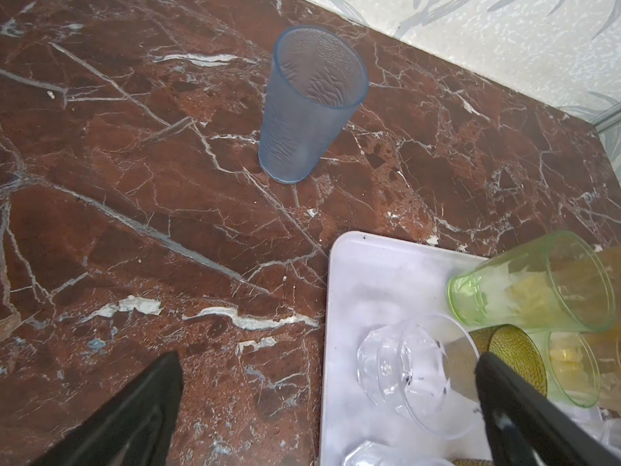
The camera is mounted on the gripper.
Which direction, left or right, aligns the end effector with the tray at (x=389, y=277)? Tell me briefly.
It's right for the tray at (x=389, y=277).
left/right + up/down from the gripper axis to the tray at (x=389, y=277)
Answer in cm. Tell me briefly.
Move the gripper 7.0 centimetres right and 14.1 centimetres down.
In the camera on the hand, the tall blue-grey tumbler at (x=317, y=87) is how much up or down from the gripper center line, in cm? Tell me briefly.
Approximately 5.2 centimetres up.
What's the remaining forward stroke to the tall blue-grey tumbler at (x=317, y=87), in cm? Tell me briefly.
Approximately 26.0 centimetres.
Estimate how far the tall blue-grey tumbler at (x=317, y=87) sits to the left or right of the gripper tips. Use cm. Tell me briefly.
1.4 centimetres left, more or less.
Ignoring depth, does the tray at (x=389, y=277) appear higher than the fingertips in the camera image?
Yes.
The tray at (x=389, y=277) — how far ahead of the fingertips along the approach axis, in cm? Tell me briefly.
About 21.1 centimetres, forward only.
